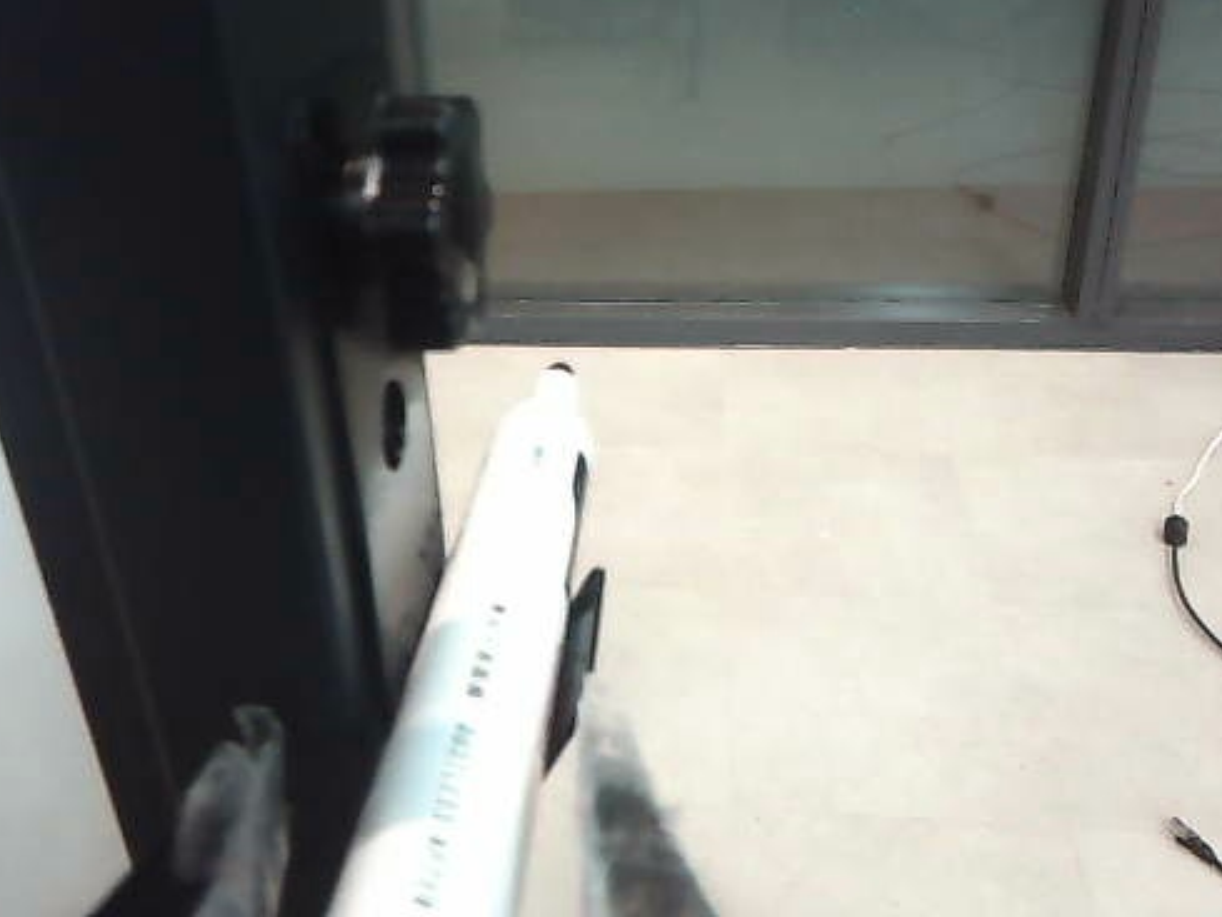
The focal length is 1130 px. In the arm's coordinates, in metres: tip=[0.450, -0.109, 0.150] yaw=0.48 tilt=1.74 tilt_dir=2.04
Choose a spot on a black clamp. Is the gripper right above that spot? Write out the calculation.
Black clamp: pixel (401, 206)
Spot straight below the gripper: (429, 774)
Error right in the image ~ 0.000 m
Error up in the image ~ 0.011 m
Image right, in the arm's axes = (cos(yaw), sin(yaw)) = (cos(0.48), sin(0.48)) = (0.887, 0.462)
Image up, in the arm's axes = (-sin(yaw), cos(yaw)) = (-0.462, 0.887)
Move = error right * image right + error up * image up = 0.000 * (0.887, 0.462) + 0.011 * (-0.462, 0.887) = (-0.005, 0.010) m
New position = tip + move = (0.450, -0.109) + (-0.005, 0.010) = (0.445, -0.099) m
Distance to move = sqrt((-0.005)**2 + 0.010**2) = 0.011 m
Lined up (within 0.02 m)? 0.011 < 0.02, so yes
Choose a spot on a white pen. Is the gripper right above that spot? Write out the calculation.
White pen: pixel (481, 643)
Spot straight below the gripper: (429, 774)
Error right in the image ~ 0.004 m
Error up in the image ~ 0.016 m
Image right, in the arm's axes = (cos(yaw), sin(yaw)) = (cos(0.48), sin(0.48)) = (0.887, 0.462)
Image up, in the arm's axes = (-sin(yaw), cos(yaw)) = (-0.462, 0.887)
Move = error right * image right + error up * image up = 0.004 * (0.887, 0.462) + 0.016 * (-0.462, 0.887) = (-0.004, 0.016) m
New position = tip + move = (0.450, -0.109) + (-0.004, 0.016) = (0.446, -0.093) m
Distance to move = sqrt((-0.004)**2 + 0.016**2) = 0.016 m
Lined up (within 0.02 m)? 0.016 < 0.02, so yes
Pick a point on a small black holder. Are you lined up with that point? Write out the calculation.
Small black holder: pixel (578, 648)
Spot straight below the gripper: (429, 774)
Error right in the image ~ 0.014 m
Error up in the image ~ 0.022 m
Image right, in the arm's axes = (cos(yaw), sin(yaw)) = (cos(0.48), sin(0.48)) = (0.887, 0.462)
Image up, in the arm's axes = (-sin(yaw), cos(yaw)) = (-0.462, 0.887)
Move = error right * image right + error up * image up = 0.014 * (0.887, 0.462) + 0.022 * (-0.462, 0.887) = (0.002, 0.026) m
New position = tip + move = (0.450, -0.109) + (0.002, 0.026) = (0.452, -0.083) m
Distance to move = sqrt(0.002**2 + 0.026**2) = 0.026 m
Lined up (within 0.02 m)? 0.026 >= 0.02, so no
